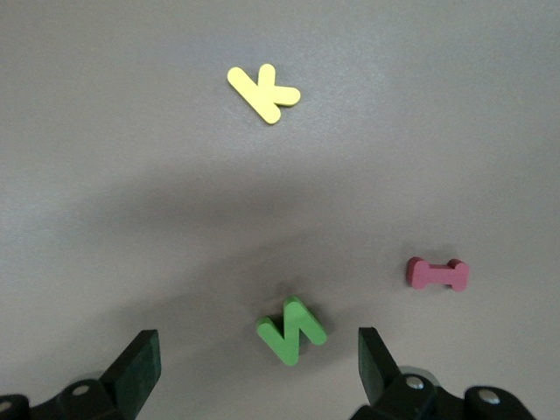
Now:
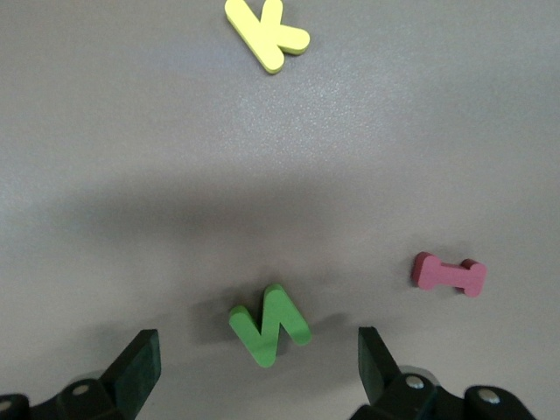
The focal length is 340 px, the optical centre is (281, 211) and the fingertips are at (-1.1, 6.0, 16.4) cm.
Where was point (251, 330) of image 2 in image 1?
[274, 336]
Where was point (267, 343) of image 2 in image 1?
[290, 345]
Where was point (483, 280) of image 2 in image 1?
[467, 276]
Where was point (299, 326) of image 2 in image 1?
[316, 330]
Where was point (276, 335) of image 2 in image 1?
[296, 338]
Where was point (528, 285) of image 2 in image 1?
[506, 277]
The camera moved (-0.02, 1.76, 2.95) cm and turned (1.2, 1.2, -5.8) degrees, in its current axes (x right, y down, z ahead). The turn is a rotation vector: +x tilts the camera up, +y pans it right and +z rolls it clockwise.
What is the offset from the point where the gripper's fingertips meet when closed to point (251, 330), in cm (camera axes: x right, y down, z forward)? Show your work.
Match in image 1: (274, 336)
Lens distortion: small
Without the rotation = (274, 336) rotated by (-1.2, -1.2, 5.8) degrees = (254, 343)
Parallax in y = 343 - 330 = 13 px
Pixels from centre = 343 - 211 = 132 px
Depth = (focal length * move down - pixels from centre * move ahead) / parallax = (340 * 1.76 - 132 * 2.95) / 13 = (598.4 - 389.4) / 13 = 209 / 13 = 16.1 cm
Right of the camera = (x - centre x) * depth / focal length = (251 - 281) * 16.1 / 340 = -1.4 cm
Down from the camera = (y - centre y) * depth / focal length = (330 - 211) * 16.1 / 340 = 5.6 cm
From the fingertips = (right, down, depth) - fingertips = (-1.4, 5.6, 16.1) - (-1.1, 6.0, 16.4) = (-0.3, -0.4, -0.3) cm
Between the fingers? yes
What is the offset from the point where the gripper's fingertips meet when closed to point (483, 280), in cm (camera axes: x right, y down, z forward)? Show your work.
Match in image 1: (467, 276)
Lens distortion: small
Without the rotation = (467, 276) rotated by (-1.2, -1.2, 5.8) degrees = (451, 301)
Parallax in x = 451 - 483 = -32 px
Pixels from centre = 451 - 281 = 170 px
Depth = (focal length * move right - pixels from centre * move ahead) / parallax = (340 * (-0.02) - 170 * 2.95) / (-32) = (-6.8 - 501.5) / (-32) = -508.3 / (-32) = 15.9 cm
Right of the camera ≈ 9.6 cm
Down from the camera ≈ 3.3 cm
From the fingertips = (right, down, depth) - fingertips = (9.6, 3.3, 15.9) - (-1.1, 6.0, 16.4) = (10.7, -2.7, -0.5) cm
Between the fingers? no
